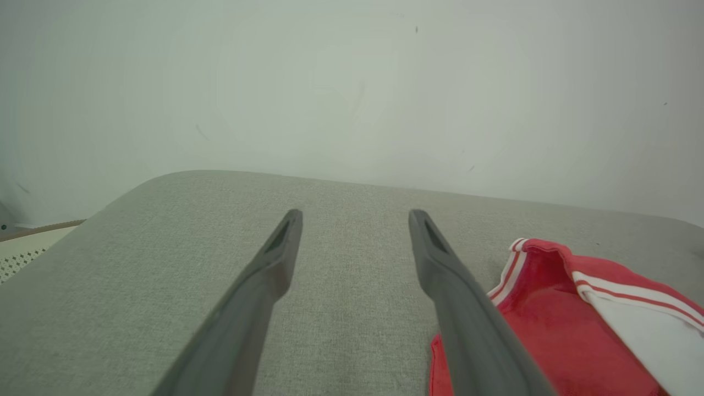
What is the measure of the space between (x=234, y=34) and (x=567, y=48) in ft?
1.936

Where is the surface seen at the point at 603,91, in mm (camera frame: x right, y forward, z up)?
(494, 485, 227)

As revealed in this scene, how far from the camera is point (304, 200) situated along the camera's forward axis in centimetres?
35.3

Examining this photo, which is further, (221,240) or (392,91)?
(392,91)

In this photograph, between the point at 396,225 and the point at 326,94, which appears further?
the point at 326,94

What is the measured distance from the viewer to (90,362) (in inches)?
6.43

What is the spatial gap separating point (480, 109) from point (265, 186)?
1.391 ft

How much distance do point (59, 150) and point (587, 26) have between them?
3.442ft

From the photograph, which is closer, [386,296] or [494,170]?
[386,296]

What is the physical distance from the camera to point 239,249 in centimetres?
25.9

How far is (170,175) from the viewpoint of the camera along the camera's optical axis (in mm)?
420

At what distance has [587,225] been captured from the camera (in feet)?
1.261

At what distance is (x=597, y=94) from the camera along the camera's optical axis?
487 mm

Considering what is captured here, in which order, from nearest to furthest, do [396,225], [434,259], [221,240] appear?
[434,259]
[221,240]
[396,225]

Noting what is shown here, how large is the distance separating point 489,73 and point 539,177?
261 millimetres

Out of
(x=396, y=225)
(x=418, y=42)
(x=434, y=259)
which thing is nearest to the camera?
(x=434, y=259)

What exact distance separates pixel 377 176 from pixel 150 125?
1.514ft

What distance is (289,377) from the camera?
169 mm

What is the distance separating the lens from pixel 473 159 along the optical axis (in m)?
0.550

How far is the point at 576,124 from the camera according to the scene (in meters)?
0.514

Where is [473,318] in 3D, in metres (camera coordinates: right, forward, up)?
(0.030, 0.062, -0.026)

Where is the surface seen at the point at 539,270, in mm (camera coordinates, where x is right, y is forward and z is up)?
(160, 216, -52)

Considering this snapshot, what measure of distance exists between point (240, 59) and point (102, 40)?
24.2 cm
